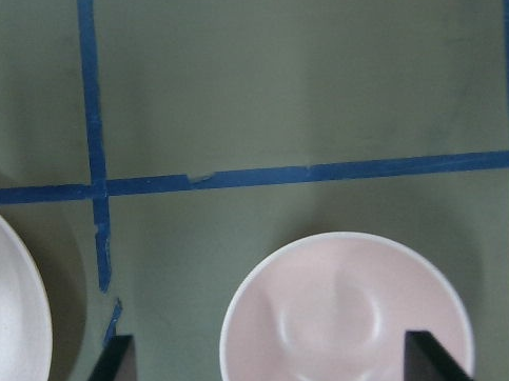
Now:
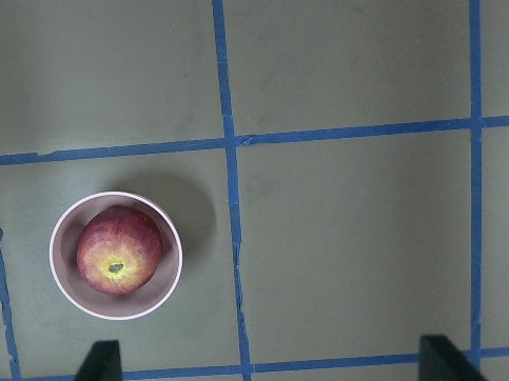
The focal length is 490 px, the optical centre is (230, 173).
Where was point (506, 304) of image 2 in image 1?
out of view
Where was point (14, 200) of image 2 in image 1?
[144, 253]
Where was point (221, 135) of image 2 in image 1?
[507, 145]
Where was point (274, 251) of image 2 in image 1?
out of view
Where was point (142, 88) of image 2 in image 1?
[371, 67]
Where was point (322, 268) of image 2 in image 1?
out of view
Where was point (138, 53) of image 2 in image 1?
[367, 7]
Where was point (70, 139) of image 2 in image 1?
[243, 152]
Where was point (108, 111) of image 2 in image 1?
[310, 104]
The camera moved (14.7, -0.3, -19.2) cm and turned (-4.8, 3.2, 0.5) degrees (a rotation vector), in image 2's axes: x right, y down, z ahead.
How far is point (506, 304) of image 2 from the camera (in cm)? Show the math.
Same point in image 1: out of view, so can't triangulate
Estimated depth ≈ 48.9 cm
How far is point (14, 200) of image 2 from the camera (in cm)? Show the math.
Same point in image 1: (144, 253)
Lens distortion: small
With the camera's turn undone = (144, 253) rotated by (4.8, -3.2, -0.5) degrees = (117, 213)
Shift in x = 117 - 14 = 103 px
Pixels from centre = 117 - 230 = -113 px
Depth = (focal length · move right - pixels from centre · move ahead) / shift = (490 · 14.7 - (-113) · (-19.2)) / 103 = (7203 - 2169.6) / 103 = 5033.4 / 103 = 48.9 cm
